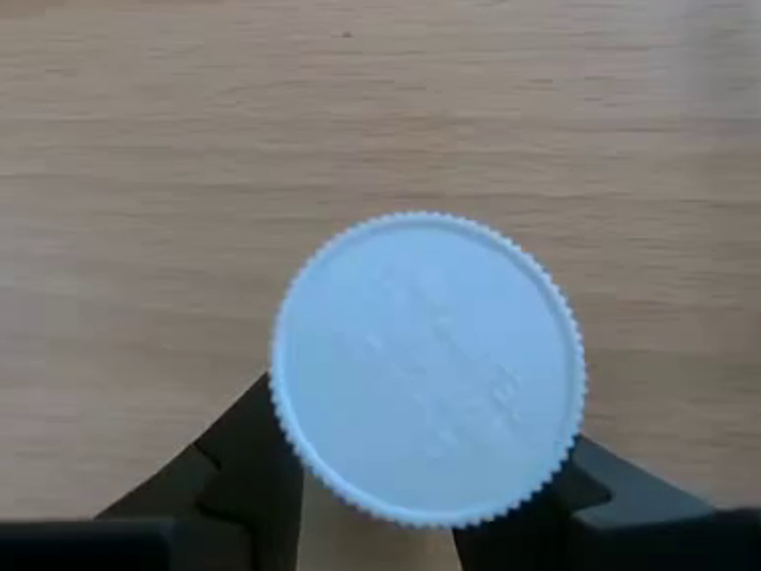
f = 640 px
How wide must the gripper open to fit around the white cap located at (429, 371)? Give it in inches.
I'd say 1.1 in.

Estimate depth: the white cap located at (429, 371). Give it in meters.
The depth is 0.054 m.

